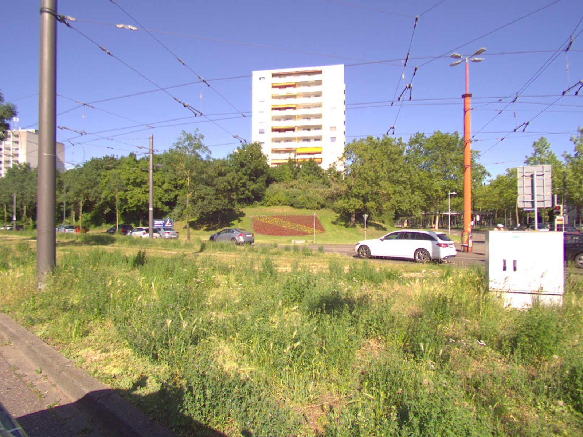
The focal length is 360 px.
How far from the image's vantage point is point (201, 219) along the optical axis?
171 feet

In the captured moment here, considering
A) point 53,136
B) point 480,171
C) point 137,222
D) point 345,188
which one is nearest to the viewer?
point 53,136

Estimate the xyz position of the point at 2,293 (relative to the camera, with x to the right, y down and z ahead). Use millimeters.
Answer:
(-5265, 1333, 6373)

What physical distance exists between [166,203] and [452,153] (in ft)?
177

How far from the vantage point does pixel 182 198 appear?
151 ft

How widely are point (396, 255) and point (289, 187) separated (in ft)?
133

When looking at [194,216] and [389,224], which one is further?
[389,224]

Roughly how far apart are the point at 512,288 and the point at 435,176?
230 ft

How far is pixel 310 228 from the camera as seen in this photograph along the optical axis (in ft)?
152

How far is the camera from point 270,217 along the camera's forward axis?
5005 cm

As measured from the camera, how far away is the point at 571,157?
47.3 metres

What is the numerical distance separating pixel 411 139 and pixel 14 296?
257 ft

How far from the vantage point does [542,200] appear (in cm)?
3001

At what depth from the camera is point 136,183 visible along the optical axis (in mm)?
51016

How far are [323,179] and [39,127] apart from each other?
177ft

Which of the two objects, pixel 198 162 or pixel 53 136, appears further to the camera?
pixel 198 162

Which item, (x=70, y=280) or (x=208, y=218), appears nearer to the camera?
(x=70, y=280)

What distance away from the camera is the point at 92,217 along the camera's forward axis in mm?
68749

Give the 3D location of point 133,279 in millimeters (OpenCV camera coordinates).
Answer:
(-3912, 1477, 8810)

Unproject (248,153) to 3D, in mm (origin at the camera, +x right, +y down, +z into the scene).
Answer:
(-6247, -9087, 52066)

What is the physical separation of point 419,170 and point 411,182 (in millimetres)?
5947

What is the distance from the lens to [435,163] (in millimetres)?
71498

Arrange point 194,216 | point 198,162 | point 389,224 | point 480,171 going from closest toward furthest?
1. point 198,162
2. point 194,216
3. point 389,224
4. point 480,171
